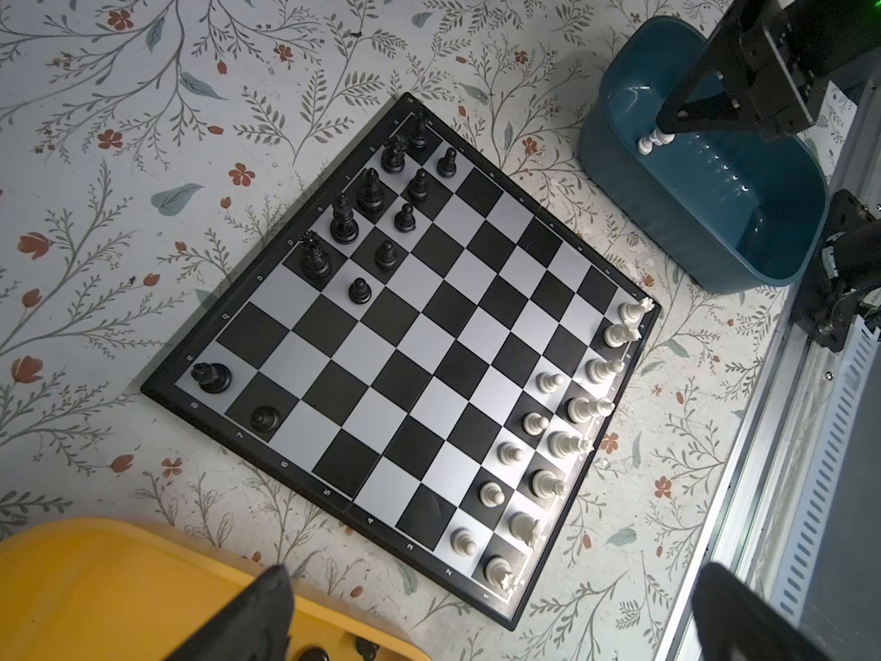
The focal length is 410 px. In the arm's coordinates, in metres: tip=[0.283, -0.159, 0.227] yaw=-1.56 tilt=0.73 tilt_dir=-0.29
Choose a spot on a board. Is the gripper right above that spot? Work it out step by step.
Board: at (396, 381)
Going straight down, the gripper lands at: (411, 500)
Gap right in the picture ≈ -0.013 m
Gap up in the picture ≈ 0.076 m
Picture right, in the arm's axes = (cos(yaw), sin(yaw)) = (cos(-1.56), sin(-1.56)) = (0.011, -1.000)
Picture up, in the arm's axes = (-sin(yaw), cos(yaw)) = (1.000, 0.011)
Move = gap right * picture right + gap up * picture up = -0.013 * (0.011, -1.000) + 0.076 * (1.000, 0.011) = (0.076, 0.014) m
Target = tip + move = (0.283, -0.159) + (0.076, 0.014) = (0.359, -0.145) m
Length of the move = sqrt(0.076^2 + 0.014^2) = 0.077 m
Lined up (within 0.02 m)? 0.077 >= 0.02, so no
